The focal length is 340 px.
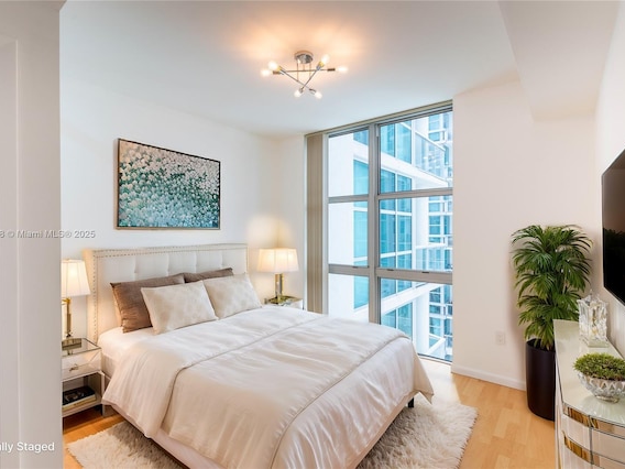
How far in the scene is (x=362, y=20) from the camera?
6.85 feet

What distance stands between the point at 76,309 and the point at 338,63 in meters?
2.94

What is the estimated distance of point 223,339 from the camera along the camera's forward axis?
249 cm

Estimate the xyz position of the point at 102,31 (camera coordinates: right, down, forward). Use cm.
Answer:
(-136, -131, 216)

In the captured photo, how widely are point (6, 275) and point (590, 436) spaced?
2.22 metres

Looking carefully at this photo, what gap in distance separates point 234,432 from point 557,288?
246 cm

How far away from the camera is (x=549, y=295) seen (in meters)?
2.62

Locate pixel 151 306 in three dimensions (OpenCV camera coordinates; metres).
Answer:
(-1.33, 0.59, 2.76)

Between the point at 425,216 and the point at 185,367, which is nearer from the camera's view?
the point at 185,367

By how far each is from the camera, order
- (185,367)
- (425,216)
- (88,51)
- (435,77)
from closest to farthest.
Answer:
(185,367), (88,51), (435,77), (425,216)

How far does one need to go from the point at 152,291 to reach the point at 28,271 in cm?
154

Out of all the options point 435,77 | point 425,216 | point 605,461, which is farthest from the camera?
point 425,216

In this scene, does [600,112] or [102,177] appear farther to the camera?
[102,177]

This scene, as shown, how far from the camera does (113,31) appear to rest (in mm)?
2164

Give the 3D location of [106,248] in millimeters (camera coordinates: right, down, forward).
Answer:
(-1885, 126, 3050)

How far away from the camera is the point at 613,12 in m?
1.58

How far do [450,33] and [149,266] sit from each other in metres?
3.15

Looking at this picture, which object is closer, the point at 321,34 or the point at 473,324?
the point at 321,34

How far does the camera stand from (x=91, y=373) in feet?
8.35

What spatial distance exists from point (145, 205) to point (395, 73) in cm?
262

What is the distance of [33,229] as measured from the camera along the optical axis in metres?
1.35

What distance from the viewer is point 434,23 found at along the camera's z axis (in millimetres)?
2123

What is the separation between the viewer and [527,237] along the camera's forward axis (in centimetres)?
285
